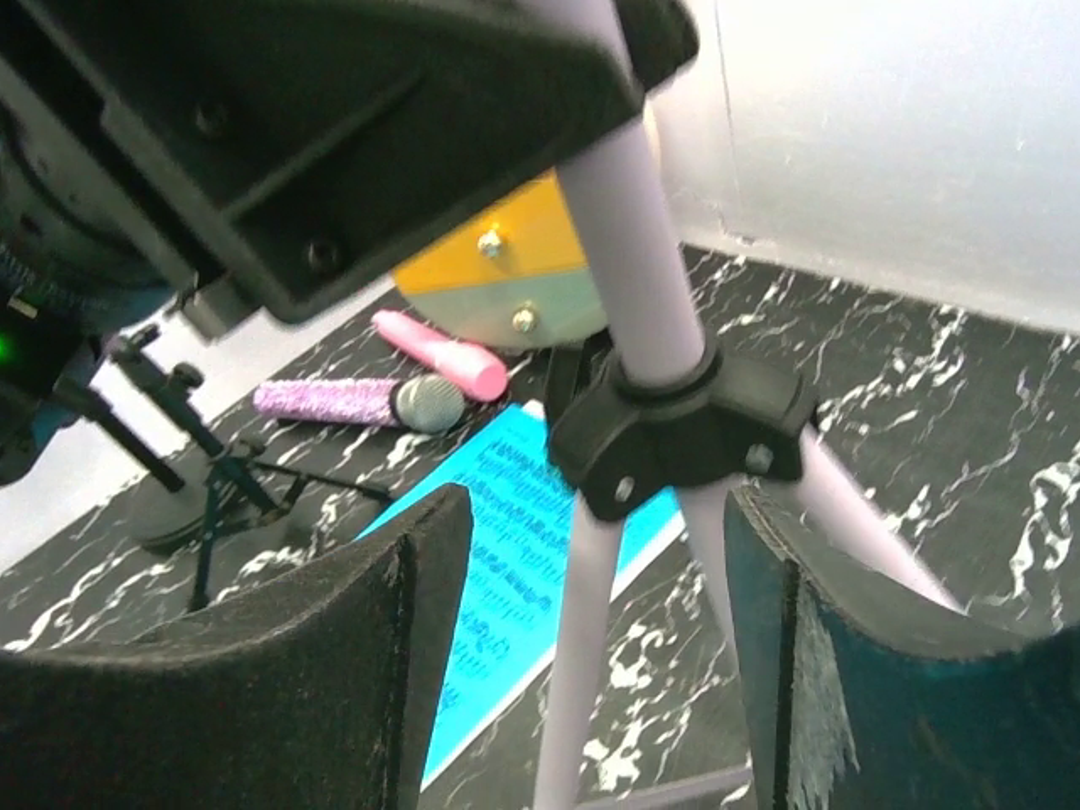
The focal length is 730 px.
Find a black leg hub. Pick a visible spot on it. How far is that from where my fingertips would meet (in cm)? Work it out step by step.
Where the fingertips would meet: at (593, 499), depth ~ 14.9 cm
Black leg hub: at (643, 439), depth ~ 16.1 cm
Ahead = object depth - fingertip depth = 16.1 - 14.9 = 1.2 cm
Right of the fingertips ~ 1.0 cm
Down from the fingertips ~ -1.2 cm
Straight-line distance = sqrt(ahead**2 + right**2 + down**2) = sqrt(1.2**2 + 1.0**2 + (-1.2)**2) = 2.0 cm
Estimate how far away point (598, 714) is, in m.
0.422
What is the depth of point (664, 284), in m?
0.145
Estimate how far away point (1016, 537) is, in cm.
43.0
